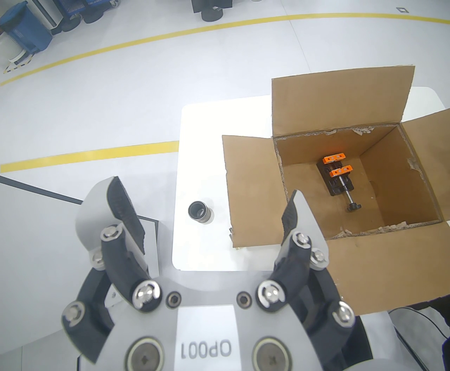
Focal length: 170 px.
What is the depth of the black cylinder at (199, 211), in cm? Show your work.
True span ≈ 4.8 cm
Edge pixels: (193, 219), (206, 205)
Span in the image = sqrt((206 - 193)^2 + (219 - 205)^2) = 19 px
Depth = focal length * true span / span in the image = 170 * 4.8 / 19 = 42.9 cm
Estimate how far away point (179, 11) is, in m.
1.987
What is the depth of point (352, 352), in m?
0.570
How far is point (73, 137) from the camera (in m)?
1.472
